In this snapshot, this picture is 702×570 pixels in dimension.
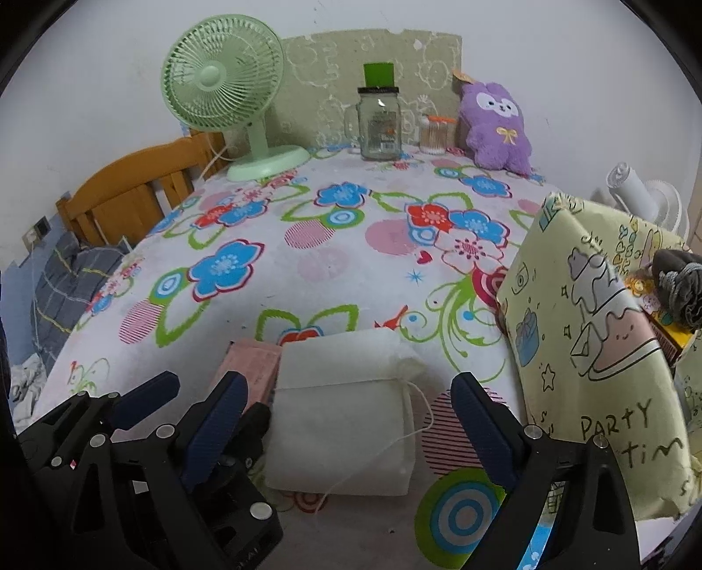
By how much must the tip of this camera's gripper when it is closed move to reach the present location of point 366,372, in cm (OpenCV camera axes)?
(0.8, -0.1, 0.2)

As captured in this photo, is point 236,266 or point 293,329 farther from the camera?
point 236,266

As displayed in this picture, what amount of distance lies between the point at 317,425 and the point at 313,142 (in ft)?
1.980

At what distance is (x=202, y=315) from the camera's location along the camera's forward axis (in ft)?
0.676

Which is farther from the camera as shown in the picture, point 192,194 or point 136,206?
point 136,206

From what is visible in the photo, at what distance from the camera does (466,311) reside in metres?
0.186

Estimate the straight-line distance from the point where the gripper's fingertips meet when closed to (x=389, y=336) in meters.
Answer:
0.031

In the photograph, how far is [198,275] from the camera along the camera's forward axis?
0.805 feet

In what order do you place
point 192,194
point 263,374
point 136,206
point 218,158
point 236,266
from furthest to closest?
1. point 136,206
2. point 218,158
3. point 192,194
4. point 236,266
5. point 263,374

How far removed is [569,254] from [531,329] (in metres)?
0.052

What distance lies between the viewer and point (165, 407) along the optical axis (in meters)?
0.147

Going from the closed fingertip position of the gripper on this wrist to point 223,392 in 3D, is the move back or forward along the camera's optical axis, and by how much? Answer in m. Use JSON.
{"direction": "back", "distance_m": 0.040}

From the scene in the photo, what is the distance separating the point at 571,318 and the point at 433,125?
0.476m

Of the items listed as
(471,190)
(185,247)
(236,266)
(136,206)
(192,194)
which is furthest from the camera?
(136,206)

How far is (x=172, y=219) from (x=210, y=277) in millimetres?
229

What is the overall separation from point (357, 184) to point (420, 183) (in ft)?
0.297

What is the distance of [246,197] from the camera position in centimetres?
37.3

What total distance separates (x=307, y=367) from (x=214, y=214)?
0.315m

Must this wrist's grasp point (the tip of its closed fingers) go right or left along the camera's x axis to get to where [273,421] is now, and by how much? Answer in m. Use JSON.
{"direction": "left", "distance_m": 0.040}

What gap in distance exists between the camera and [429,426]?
13.1cm

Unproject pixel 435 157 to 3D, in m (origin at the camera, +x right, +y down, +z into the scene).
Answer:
(0.164, -0.272, 0.444)

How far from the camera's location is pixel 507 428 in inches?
2.67

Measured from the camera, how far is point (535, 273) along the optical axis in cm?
12.2

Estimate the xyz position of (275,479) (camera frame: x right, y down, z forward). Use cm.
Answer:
(-3.7, 8.9, 11.0)

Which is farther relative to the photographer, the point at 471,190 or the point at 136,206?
the point at 136,206

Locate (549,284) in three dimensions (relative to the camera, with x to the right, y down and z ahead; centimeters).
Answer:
(9.9, -0.8, 10.6)

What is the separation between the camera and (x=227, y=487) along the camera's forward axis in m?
0.071
